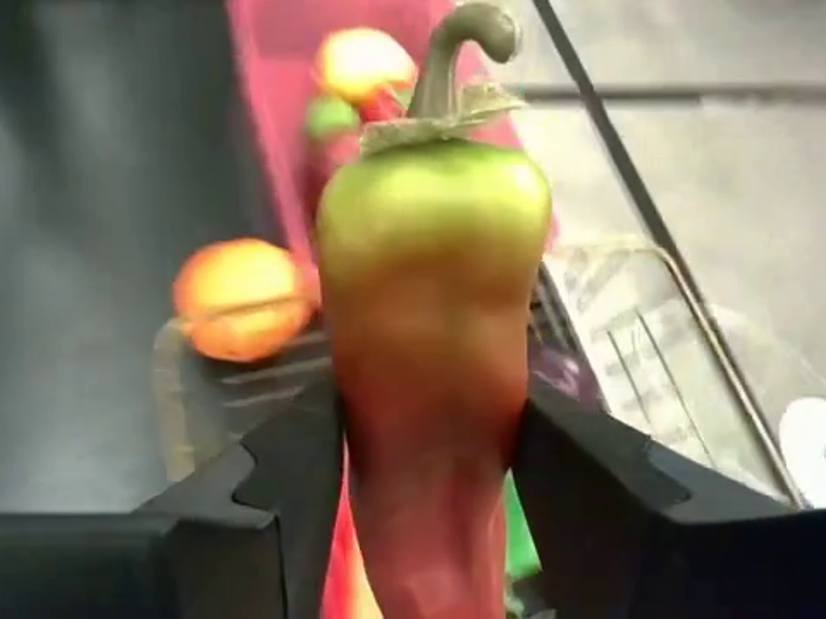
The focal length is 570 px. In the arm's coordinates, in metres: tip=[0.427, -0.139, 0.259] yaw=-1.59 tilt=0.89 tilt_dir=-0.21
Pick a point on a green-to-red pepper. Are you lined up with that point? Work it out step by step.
Green-to-red pepper: pixel (431, 327)
Spot straight below the gripper: (438, 401)
Gap right in the picture ≈ -0.009 m
Gap up in the picture ≈ 0.001 m
Picture right, in the arm's axes = (cos(yaw), sin(yaw)) = (cos(-1.59), sin(-1.59)) = (-0.019, -1.000)
Picture up, in the arm's axes = (-sin(yaw), cos(yaw)) = (1.000, -0.019)
Move = gap right · picture right + gap up · picture up = -0.009 · (-0.019, -1.000) + 0.001 · (1.000, -0.019) = (0.001, 0.009) m
New position = tip + move = (0.427, -0.139) + (0.001, 0.009) = (0.428, -0.130) m
Length of the move = √(0.001² + 0.009²) = 0.009 m
Lined up (within 0.02 m)? 0.009 < 0.02, so yes
